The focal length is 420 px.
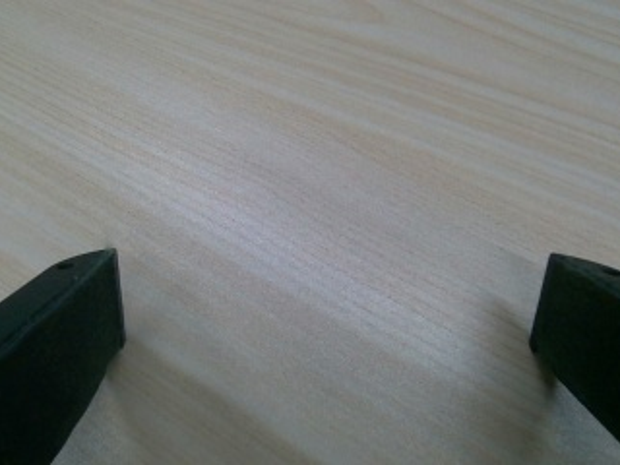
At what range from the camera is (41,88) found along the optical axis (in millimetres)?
127

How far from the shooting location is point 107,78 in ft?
0.427

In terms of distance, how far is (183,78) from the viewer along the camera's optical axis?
131 millimetres

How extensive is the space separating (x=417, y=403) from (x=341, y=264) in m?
0.036

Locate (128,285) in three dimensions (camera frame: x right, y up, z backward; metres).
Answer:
(-0.045, -0.013, -0.101)

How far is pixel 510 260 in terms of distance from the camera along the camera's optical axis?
0.359 feet

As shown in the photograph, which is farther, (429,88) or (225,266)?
(429,88)

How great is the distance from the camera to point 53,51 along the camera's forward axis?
13.4cm

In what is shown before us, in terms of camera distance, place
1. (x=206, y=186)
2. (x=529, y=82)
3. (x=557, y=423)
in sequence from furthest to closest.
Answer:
(x=529, y=82)
(x=206, y=186)
(x=557, y=423)

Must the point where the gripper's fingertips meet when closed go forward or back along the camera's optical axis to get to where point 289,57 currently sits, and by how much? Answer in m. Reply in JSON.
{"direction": "forward", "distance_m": 0.025}

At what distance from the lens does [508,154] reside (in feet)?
0.407

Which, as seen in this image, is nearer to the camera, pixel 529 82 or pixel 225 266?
pixel 225 266

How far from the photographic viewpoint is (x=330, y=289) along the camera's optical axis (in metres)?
0.103

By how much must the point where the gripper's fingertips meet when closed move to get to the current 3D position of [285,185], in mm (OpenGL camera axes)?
(-9, 22, -3)

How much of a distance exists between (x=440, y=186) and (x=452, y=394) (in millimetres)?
54

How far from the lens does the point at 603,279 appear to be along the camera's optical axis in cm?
7.4

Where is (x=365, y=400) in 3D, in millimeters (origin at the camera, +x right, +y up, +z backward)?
(12, -37, -93)

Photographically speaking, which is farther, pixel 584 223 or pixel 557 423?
pixel 584 223

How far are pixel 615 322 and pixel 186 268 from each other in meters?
0.087

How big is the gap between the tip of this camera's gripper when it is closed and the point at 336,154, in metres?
0.033

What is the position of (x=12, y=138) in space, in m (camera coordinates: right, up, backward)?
(-0.088, 0.028, -0.118)

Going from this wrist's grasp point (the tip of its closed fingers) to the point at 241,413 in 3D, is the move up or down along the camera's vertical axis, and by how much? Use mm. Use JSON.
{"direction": "down", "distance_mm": 31}

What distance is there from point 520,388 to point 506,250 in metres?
0.034

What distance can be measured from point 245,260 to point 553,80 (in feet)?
0.371

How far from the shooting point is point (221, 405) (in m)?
0.091

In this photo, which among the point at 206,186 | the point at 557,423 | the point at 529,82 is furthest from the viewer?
the point at 529,82

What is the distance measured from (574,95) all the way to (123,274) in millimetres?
143
